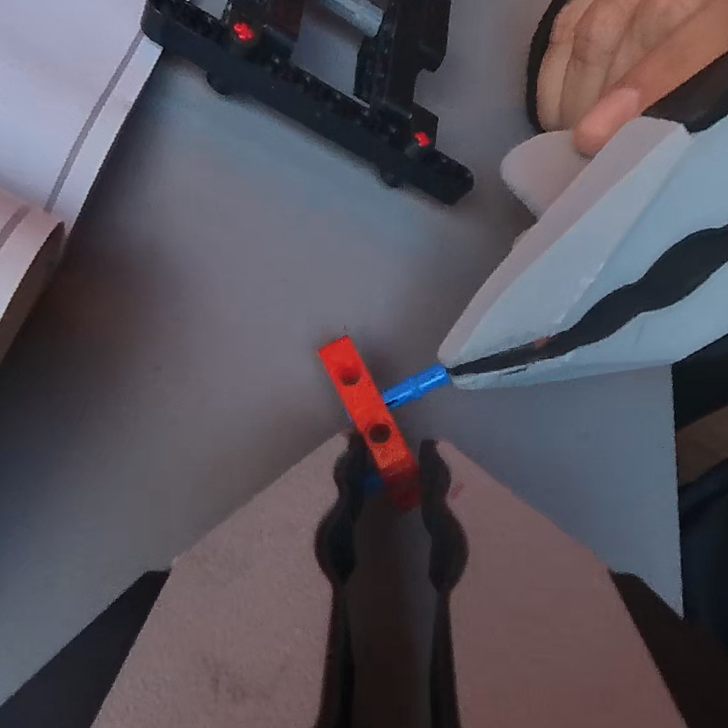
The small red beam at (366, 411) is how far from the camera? 0.150m
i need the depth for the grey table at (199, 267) 0.163m
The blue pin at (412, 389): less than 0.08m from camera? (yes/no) no
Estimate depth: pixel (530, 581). 0.088m
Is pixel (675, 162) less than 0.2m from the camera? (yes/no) yes
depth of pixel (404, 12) 0.203m
